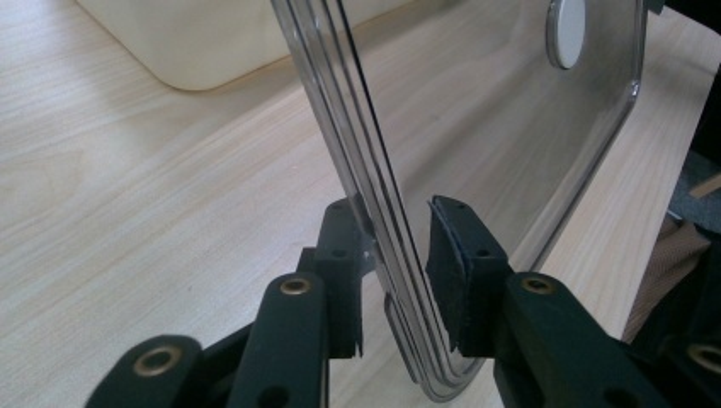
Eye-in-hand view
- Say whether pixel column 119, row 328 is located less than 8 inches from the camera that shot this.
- Yes
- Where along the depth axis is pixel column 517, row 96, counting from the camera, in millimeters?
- ~268 millimeters
